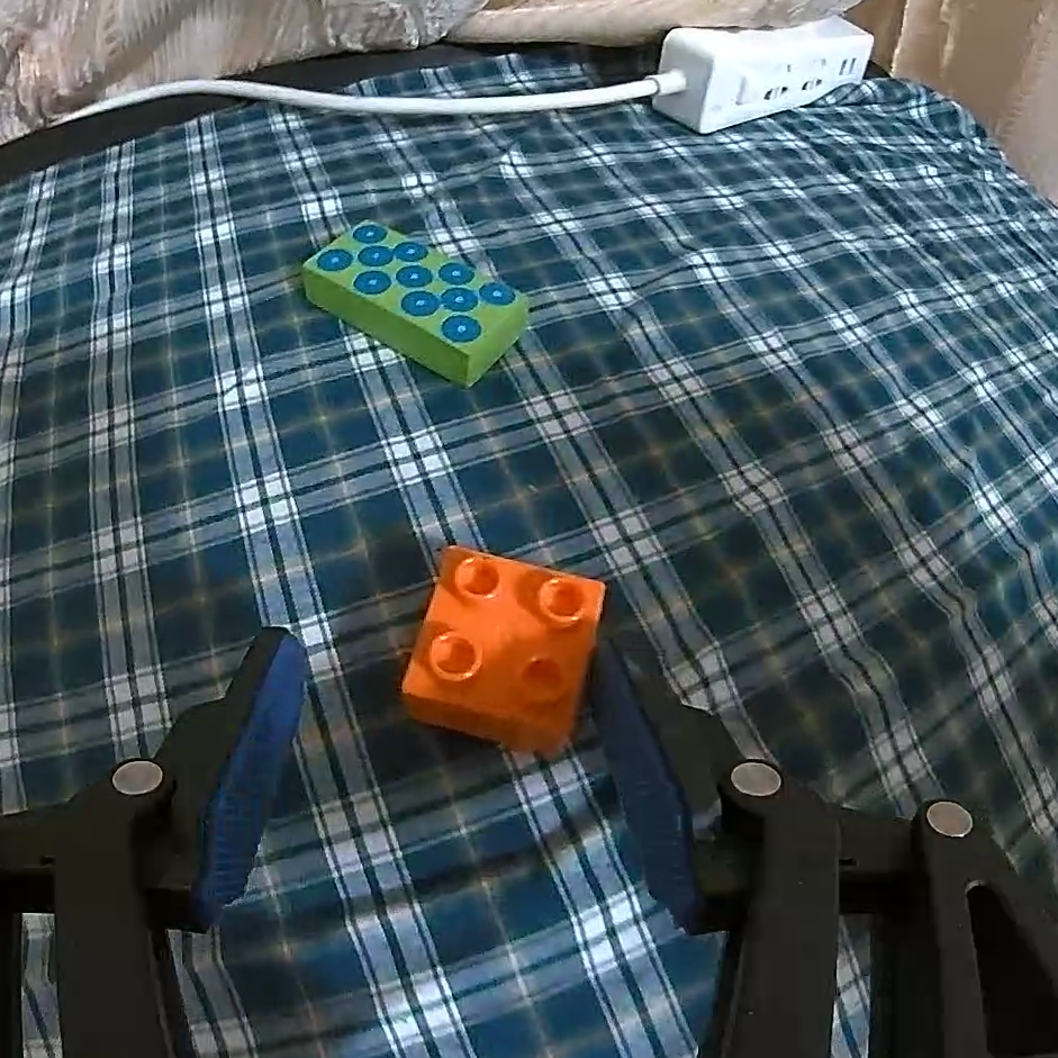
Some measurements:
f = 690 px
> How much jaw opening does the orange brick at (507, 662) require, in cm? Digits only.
3
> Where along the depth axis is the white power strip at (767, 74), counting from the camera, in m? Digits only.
0.27
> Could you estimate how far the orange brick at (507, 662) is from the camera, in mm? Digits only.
119
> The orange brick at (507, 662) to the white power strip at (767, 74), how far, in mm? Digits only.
306
